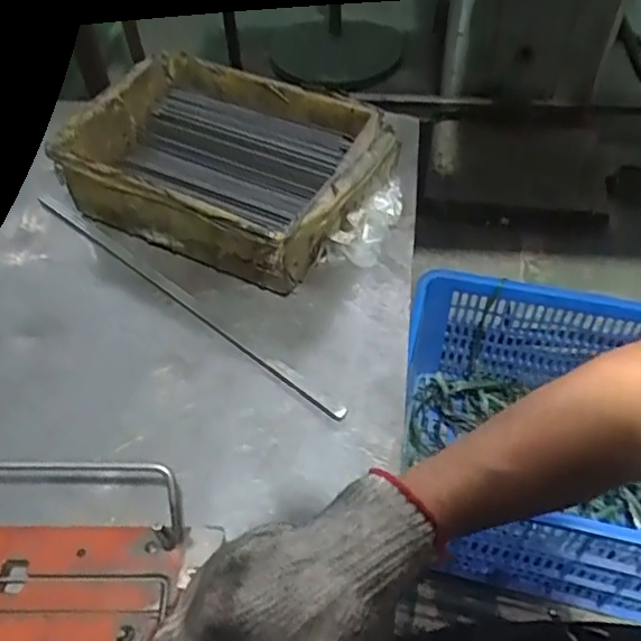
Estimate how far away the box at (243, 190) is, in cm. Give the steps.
Opposite edges: (84, 108), (352, 213)
Physical size ~ 26.1 cm
Apparent size = sqrt((352 - 84)**2 + (213 - 108)**2) = 288 px
Focal length ~ 640 px
Depth = focal length * physical size / apparent size = 640 * 26.1 / 288 = 58.0 cm
